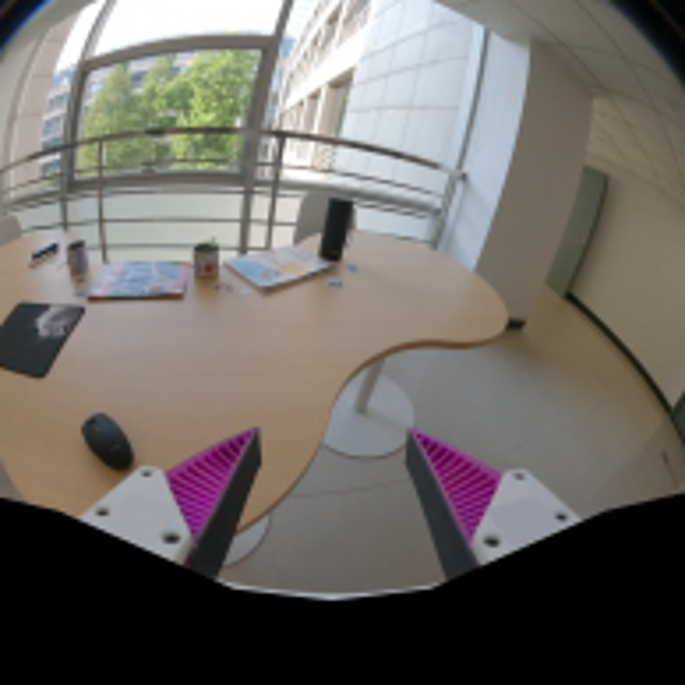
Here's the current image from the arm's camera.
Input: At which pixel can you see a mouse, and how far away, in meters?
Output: (107,443), 0.31 metres
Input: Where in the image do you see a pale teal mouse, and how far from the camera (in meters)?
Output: There isn't a pale teal mouse in this view.
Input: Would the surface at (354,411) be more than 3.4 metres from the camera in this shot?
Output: No.
